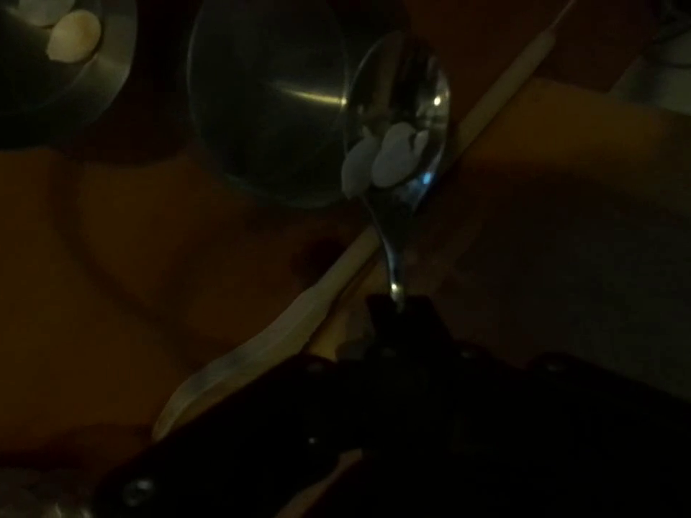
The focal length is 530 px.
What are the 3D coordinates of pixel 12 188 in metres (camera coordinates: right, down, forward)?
(-0.114, -0.024, 0.173)

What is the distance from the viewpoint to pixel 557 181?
0.264 m

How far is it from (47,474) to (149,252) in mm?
112

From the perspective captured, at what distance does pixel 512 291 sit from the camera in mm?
249

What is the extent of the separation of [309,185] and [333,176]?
10mm

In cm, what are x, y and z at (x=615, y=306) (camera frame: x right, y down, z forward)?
(11.0, 1.9, 22.4)

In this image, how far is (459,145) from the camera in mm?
294

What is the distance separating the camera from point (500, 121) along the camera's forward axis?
0.984 ft

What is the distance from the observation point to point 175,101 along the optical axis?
17.2 centimetres

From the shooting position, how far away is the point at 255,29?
185 millimetres

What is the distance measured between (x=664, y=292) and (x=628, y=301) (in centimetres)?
1.3

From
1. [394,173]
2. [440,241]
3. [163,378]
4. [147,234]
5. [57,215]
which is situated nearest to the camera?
[394,173]

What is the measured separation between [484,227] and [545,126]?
63 mm

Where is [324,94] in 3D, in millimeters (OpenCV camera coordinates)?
(-8, -66, 211)

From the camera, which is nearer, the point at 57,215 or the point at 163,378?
the point at 57,215

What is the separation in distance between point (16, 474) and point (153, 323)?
8.4 cm

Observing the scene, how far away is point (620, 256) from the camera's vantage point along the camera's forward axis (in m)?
0.232

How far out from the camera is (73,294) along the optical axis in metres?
0.203

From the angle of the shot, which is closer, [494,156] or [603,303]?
[603,303]

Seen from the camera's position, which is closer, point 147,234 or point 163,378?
point 147,234

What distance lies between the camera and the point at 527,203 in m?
0.267

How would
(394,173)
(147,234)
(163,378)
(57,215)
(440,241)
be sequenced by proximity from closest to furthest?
(394,173) < (57,215) < (147,234) < (163,378) < (440,241)

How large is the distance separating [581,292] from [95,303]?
20.4cm
